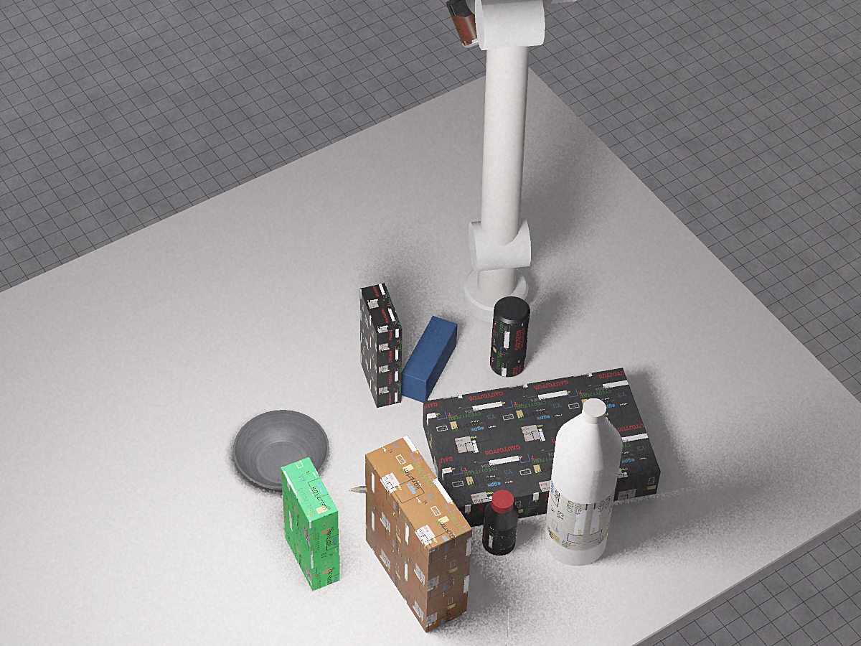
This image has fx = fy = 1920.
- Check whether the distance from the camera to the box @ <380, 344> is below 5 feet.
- No
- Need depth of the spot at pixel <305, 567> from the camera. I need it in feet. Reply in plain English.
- 8.6 feet from the camera.
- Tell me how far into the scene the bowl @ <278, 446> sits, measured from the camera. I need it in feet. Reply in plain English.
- Maybe 9.2 feet.
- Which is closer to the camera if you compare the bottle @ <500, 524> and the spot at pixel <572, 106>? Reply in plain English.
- Pretty sure it's the bottle @ <500, 524>.
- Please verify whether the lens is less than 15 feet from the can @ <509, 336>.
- Yes
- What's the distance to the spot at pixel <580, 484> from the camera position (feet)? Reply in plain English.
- Close to 8.3 feet.
